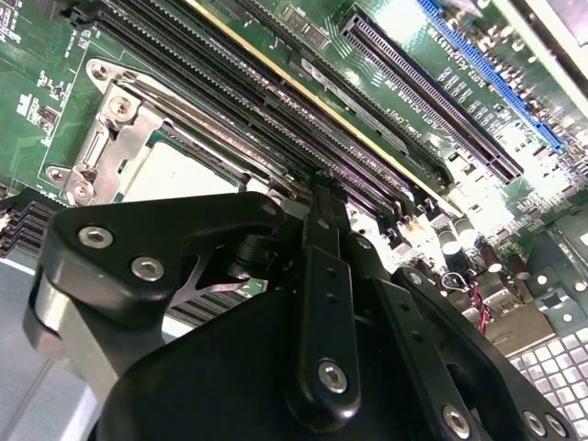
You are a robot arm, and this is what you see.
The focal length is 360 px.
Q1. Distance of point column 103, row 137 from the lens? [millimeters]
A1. 140

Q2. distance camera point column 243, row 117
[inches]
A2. 5.4

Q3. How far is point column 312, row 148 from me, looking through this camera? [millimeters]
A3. 145

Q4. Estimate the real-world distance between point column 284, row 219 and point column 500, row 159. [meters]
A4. 0.086

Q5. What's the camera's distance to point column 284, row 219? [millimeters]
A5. 116

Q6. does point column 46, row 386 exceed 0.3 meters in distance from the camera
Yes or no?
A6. No.

